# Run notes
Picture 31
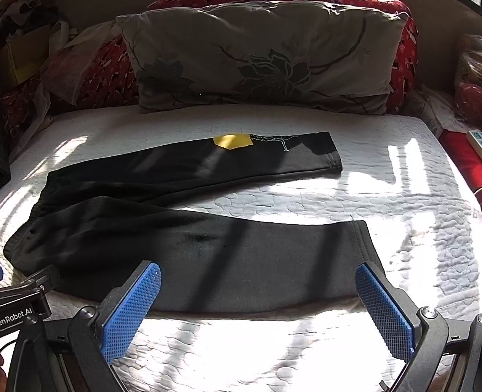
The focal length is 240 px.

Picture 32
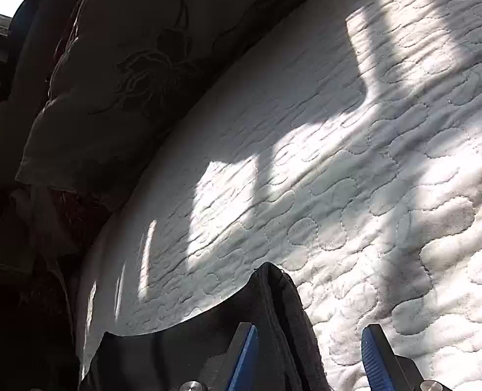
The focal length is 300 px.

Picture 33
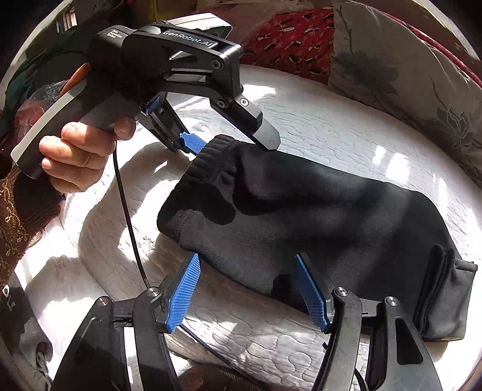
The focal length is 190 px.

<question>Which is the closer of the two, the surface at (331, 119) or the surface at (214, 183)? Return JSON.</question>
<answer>{"estimate": "surface at (214, 183)"}</answer>
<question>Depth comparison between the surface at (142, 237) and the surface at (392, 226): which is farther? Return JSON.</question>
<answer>{"estimate": "surface at (142, 237)"}</answer>
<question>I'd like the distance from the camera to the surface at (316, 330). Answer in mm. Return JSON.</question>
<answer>{"estimate_mm": 121}</answer>
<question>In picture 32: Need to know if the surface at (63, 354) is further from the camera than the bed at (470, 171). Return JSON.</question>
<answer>{"estimate": true}</answer>
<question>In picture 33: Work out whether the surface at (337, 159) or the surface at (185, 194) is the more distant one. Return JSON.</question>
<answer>{"estimate": "surface at (337, 159)"}</answer>
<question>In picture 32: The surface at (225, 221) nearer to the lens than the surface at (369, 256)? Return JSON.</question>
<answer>{"estimate": false}</answer>
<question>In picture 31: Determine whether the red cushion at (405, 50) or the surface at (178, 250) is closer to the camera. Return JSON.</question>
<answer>{"estimate": "surface at (178, 250)"}</answer>
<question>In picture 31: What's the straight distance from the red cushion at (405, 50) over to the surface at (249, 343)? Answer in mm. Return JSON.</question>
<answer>{"estimate_mm": 706}</answer>
